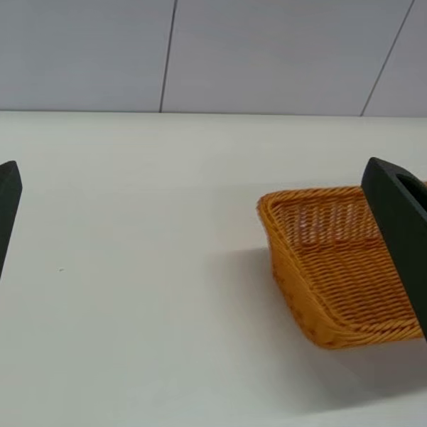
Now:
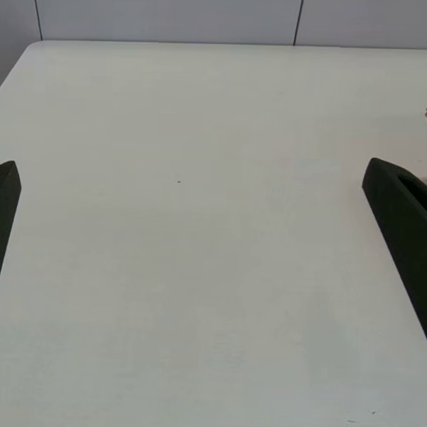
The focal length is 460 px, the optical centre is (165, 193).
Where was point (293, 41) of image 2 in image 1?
[159, 108]
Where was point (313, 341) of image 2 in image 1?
[174, 410]
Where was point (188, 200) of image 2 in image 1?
[69, 287]
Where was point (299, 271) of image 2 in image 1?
[163, 347]
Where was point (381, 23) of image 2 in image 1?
[231, 93]
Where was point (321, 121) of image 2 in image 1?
[183, 193]
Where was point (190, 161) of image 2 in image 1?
[70, 245]
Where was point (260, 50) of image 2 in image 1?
[131, 117]
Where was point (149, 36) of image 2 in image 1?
[27, 105]
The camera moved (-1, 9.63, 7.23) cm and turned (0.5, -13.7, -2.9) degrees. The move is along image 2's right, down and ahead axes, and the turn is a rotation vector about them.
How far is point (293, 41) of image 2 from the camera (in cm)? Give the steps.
Match in image 1: (159, 108)
Lens distortion: small
Corrected for the turn = (159, 108) rotated by (-0.5, 13.7, 2.9) degrees = (275, 113)
Disparity in y = 113 − 41 = 72 px
Pixels from centre = 113 − 193 = -80 px
Depth = (focal length × move down − pixels from centre × move ahead) ÷ disparity = (460 × 9.63 − (-80) × 7.23) ÷ 72 = (4429.8 − (-578.4)) ÷ 72 = 5008.2 ÷ 72 = 69.6 cm
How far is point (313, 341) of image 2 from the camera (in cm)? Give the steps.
Match in image 1: (174, 410)
Lens distortion: small
Corrected for the turn = (174, 410) rotated by (-0.5, 13.7, 2.9) degrees = (275, 425)
Disparity in y = 425 − 341 = 84 px
Pixels from centre = 425 − 193 = 232 px
Depth = (focal length × move down − pixels from centre × move ahead) ÷ disparity = (460 × 9.63 − 232 × 7.23) ÷ 84 = (4429.8 − 1677.36) ÷ 84 = 2752.44 ÷ 84 = 32.8 cm
